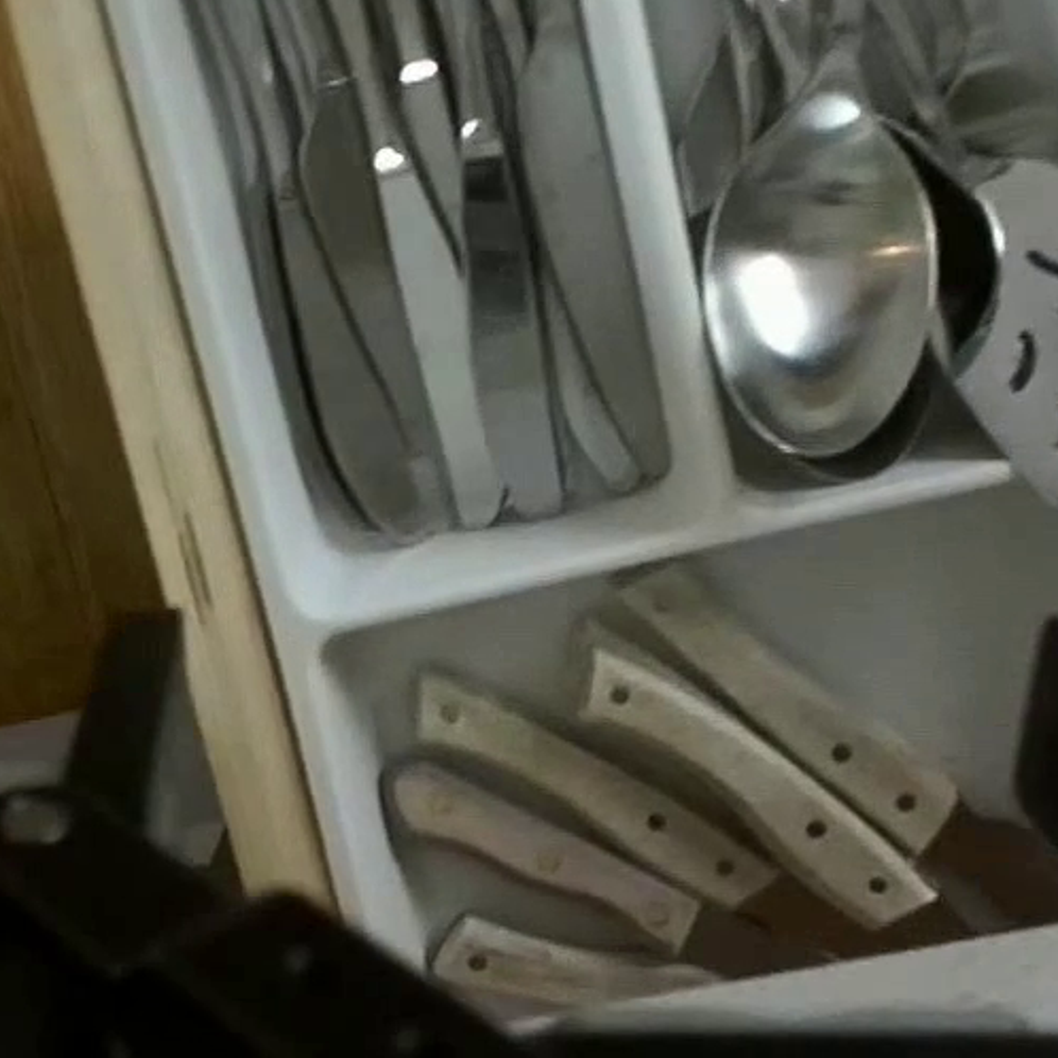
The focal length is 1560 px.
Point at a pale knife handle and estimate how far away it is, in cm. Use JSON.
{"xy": [470, 725], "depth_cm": 44.3}
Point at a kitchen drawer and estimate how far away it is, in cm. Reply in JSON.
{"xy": [903, 572], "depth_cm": 42.6}
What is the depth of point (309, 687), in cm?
41.0
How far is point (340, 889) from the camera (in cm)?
42.0
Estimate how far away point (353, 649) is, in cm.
44.1
